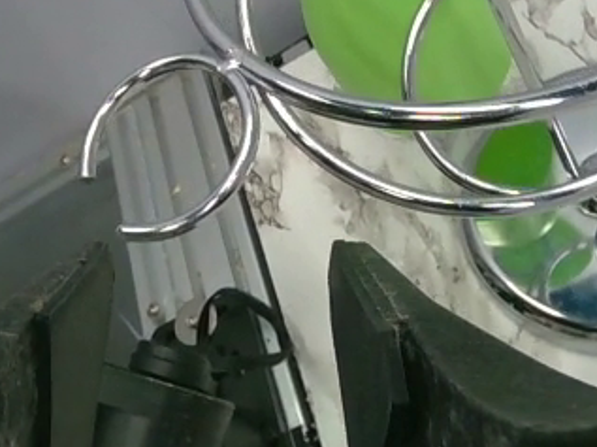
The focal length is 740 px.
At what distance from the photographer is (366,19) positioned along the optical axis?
0.941 feet

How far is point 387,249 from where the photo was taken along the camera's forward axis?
1.375 ft

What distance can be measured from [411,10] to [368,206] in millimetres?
168

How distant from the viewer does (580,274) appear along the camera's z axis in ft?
1.154

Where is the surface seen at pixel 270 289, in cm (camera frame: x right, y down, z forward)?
(-1.7, 3.9, 44.6)

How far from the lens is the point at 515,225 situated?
1.230ft

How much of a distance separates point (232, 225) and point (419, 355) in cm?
38.9

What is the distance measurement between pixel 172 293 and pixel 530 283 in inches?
8.72

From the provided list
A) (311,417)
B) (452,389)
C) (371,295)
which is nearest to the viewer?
(452,389)

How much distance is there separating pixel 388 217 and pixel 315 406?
0.364 feet

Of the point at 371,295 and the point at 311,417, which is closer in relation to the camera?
the point at 371,295

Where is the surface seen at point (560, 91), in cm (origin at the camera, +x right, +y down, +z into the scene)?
(5.0, -2.5, 14.2)

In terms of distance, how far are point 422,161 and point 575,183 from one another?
0.241m

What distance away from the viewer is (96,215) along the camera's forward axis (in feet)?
1.744

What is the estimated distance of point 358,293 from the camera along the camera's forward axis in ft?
0.373

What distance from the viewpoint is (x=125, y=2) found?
476 mm

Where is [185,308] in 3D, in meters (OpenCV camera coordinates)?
(-0.070, 0.051, 0.457)

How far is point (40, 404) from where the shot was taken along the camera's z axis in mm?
93

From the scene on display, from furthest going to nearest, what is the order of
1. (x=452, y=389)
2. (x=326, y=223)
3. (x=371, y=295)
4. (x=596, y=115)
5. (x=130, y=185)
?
(x=130, y=185), (x=326, y=223), (x=596, y=115), (x=371, y=295), (x=452, y=389)

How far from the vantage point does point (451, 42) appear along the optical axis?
299mm

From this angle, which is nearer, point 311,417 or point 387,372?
point 387,372

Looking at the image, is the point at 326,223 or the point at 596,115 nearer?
the point at 596,115
